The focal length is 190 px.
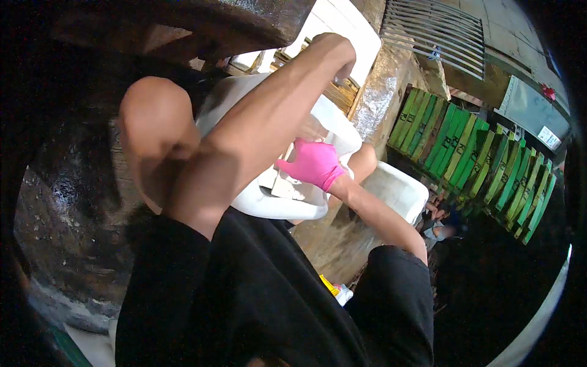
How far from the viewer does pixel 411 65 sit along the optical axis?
908mm

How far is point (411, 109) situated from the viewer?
0.989m

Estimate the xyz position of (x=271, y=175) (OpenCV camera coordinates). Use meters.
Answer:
(-0.048, -0.023, 0.435)

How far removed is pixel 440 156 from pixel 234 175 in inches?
45.66

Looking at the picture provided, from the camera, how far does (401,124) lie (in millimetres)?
1045

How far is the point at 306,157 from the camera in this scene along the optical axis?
1.213 feet

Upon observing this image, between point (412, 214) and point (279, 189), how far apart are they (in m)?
0.803

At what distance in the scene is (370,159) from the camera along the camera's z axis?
0.455 metres

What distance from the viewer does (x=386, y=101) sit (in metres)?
0.828

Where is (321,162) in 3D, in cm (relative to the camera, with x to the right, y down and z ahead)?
(5.7, -4.6, 36.1)

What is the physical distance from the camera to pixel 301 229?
98.9 centimetres

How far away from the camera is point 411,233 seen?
305 millimetres

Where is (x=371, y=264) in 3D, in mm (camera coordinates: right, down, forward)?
(131, 131, 272)

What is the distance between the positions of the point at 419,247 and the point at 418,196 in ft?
2.283

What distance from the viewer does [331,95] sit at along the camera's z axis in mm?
629
